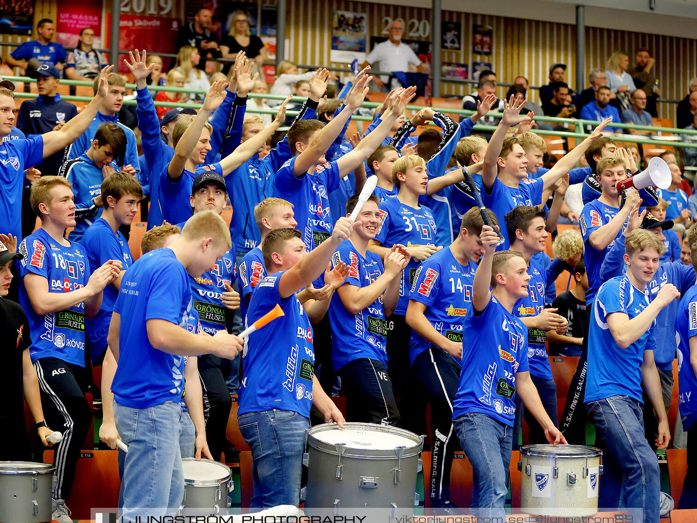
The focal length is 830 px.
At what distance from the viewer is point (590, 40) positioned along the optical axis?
55.1 ft

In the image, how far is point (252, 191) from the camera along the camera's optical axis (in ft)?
21.7

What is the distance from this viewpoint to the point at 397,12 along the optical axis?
15749 mm

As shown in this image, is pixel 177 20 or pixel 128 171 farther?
pixel 177 20

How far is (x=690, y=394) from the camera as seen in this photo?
5.18m

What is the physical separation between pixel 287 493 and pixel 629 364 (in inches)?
88.3

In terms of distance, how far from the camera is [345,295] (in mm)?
5072

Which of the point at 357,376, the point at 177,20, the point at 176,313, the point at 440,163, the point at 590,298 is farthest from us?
the point at 177,20

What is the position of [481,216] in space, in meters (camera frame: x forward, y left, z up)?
(5.17, -0.83, 0.28)

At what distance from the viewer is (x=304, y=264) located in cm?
389

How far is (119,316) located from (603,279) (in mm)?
3540

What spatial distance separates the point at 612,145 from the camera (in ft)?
22.4

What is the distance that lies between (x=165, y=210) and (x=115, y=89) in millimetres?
1247

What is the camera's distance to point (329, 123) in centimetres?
536

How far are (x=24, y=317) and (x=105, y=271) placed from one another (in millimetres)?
498

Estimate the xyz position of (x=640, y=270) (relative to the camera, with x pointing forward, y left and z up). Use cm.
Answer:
(511, -180, -6)

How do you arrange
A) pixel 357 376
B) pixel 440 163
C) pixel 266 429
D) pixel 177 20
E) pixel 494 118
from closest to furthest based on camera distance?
pixel 266 429, pixel 357 376, pixel 440 163, pixel 494 118, pixel 177 20

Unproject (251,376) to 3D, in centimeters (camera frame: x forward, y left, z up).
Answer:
(425, 49, -58)

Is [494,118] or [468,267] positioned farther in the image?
[494,118]

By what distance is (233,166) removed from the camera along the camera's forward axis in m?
6.27

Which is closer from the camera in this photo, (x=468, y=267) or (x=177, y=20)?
(x=468, y=267)

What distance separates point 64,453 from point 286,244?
64.0 inches

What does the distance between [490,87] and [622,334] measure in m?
6.79
